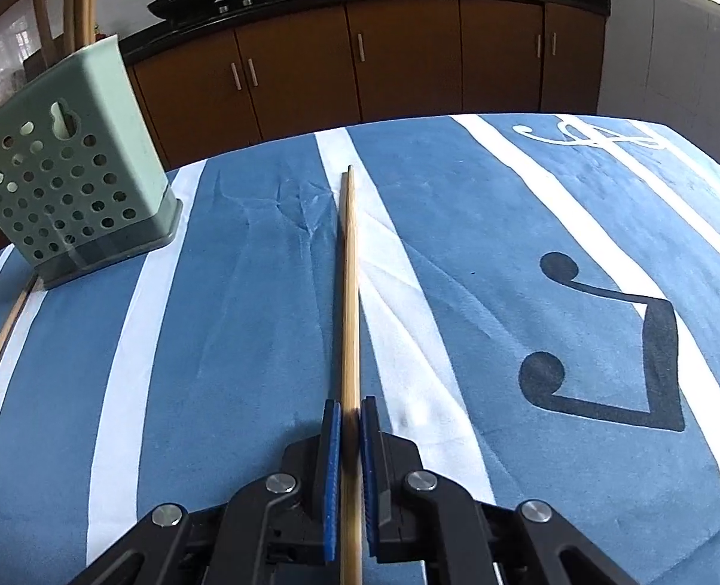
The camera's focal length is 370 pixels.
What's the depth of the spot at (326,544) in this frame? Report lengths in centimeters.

6.3 centimeters

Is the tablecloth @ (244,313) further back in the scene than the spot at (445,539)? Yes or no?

yes

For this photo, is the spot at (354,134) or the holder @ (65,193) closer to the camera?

the holder @ (65,193)

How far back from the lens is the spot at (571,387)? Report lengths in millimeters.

126 millimeters

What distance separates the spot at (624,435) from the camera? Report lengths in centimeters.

10.8 centimeters

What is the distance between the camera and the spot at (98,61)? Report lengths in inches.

5.3 inches

